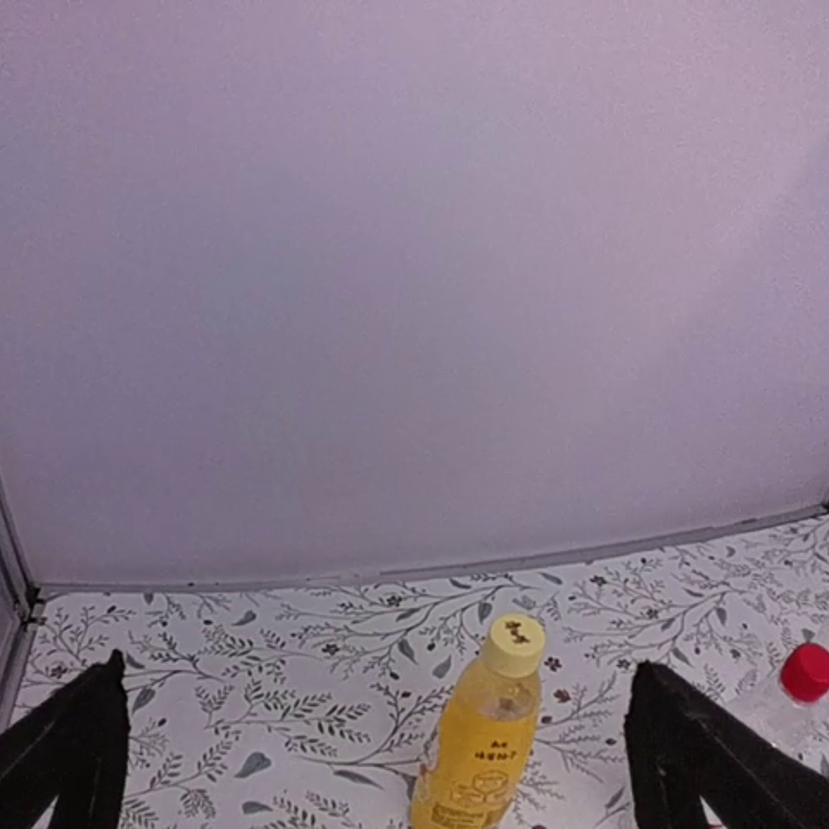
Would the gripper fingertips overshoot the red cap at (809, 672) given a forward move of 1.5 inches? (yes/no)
No
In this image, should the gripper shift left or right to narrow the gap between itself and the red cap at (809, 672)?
right
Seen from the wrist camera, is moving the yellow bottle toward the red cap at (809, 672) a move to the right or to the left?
right
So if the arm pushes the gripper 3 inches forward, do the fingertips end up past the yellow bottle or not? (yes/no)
No
